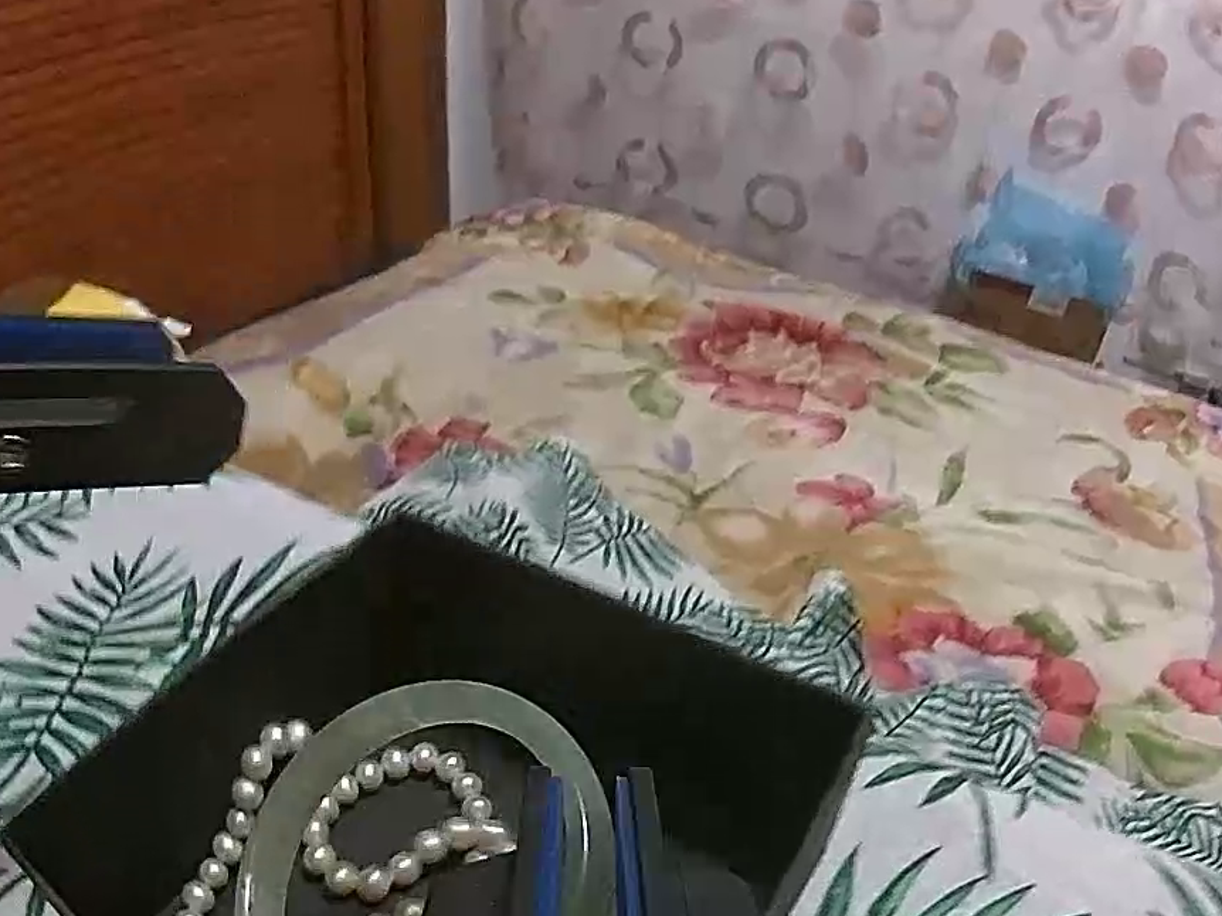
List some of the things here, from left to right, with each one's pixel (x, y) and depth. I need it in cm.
- blue plastic bag: [1027, 236]; 157.2 cm
- cardboard box: [1076, 329]; 147.3 cm

